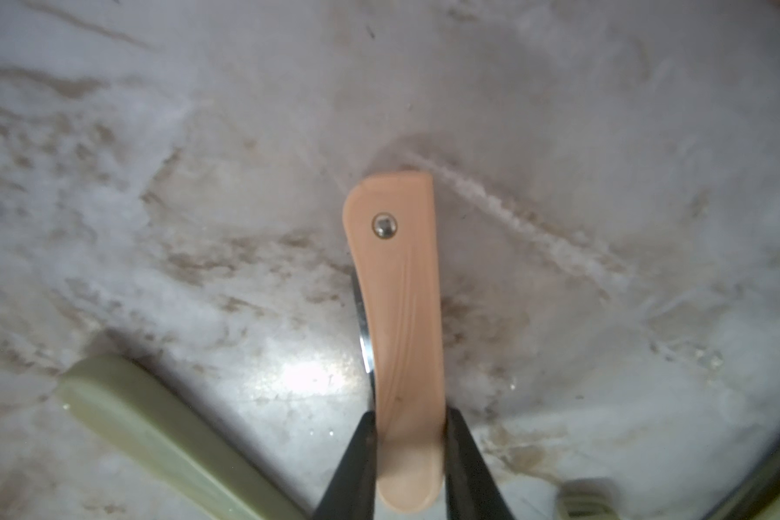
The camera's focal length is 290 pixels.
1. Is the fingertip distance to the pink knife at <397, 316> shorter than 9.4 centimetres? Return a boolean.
true
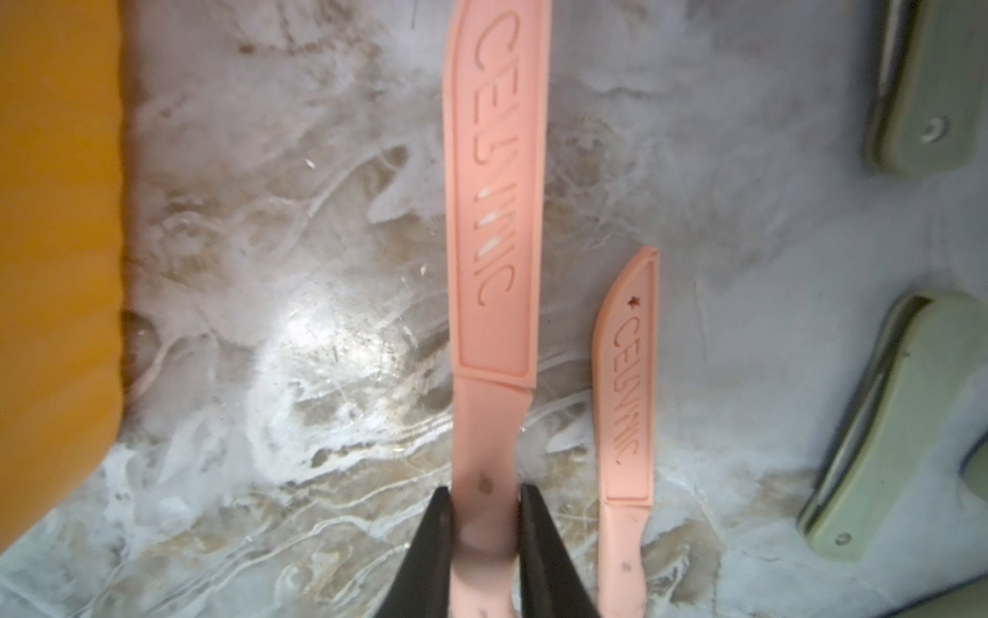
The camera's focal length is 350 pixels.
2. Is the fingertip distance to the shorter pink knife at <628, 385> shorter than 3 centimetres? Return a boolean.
false
